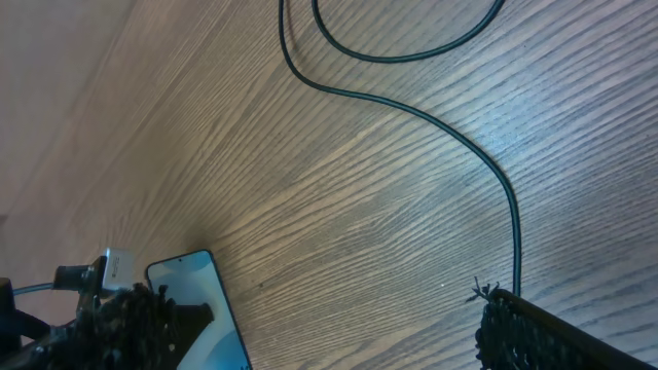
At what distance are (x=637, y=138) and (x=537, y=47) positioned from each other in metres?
0.081

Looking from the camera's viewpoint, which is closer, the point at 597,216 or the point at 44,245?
the point at 597,216

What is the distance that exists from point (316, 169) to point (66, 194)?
0.582 meters

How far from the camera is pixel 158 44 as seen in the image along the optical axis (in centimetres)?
44.9

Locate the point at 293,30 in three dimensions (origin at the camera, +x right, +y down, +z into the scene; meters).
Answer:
(-0.032, -0.151, 0.326)

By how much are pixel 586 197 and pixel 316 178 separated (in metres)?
0.206

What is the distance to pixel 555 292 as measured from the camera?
0.718 ft

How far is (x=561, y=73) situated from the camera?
0.212 metres

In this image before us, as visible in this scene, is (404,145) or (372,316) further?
(372,316)

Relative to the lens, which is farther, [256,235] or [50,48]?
[50,48]

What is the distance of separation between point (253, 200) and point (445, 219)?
20.2 centimetres

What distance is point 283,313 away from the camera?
0.347 m

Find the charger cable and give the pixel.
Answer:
[459, 135]

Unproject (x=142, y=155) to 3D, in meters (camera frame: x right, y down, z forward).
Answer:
(-0.266, -0.041, 0.481)

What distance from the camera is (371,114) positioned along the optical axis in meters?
0.285

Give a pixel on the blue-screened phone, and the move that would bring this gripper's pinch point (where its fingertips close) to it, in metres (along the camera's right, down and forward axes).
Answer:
(200,293), offset (-0.141, 0.089, 0.279)

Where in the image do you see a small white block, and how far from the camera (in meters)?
(119, 268), 0.318 meters

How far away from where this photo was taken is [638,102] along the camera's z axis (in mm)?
193

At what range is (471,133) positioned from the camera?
0.243 metres

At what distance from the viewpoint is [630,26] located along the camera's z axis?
0.636 ft
